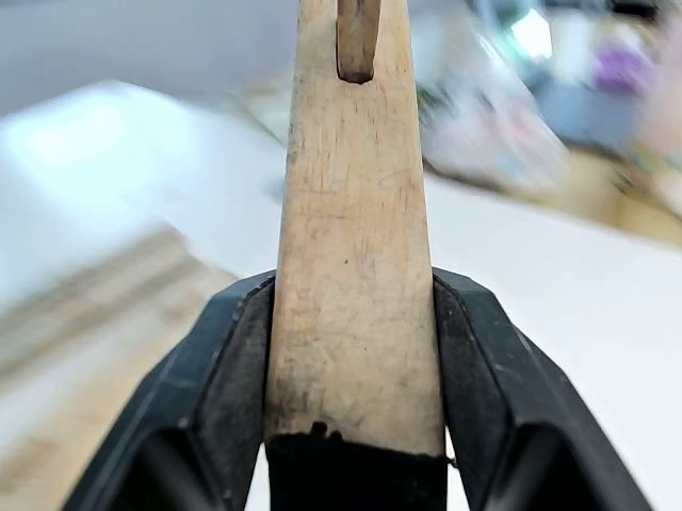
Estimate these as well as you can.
Q1. Depth check: which is nearer the camera, the point at (287, 406) or the point at (401, 170)?
A1. The point at (287, 406).

Q2. Depth check: which is nearer the camera, the point at (377, 442) or the point at (347, 157)?
A2. The point at (377, 442).

Q3. is the point at (345, 208) further away than 4 cm from cam
A3. Yes.

Q4. What distance is the point at (322, 343) from the camera at?
A4. About 7.6 cm.

Q5. Quick one: depth of the point at (439, 286)?
A5. About 8.1 cm.

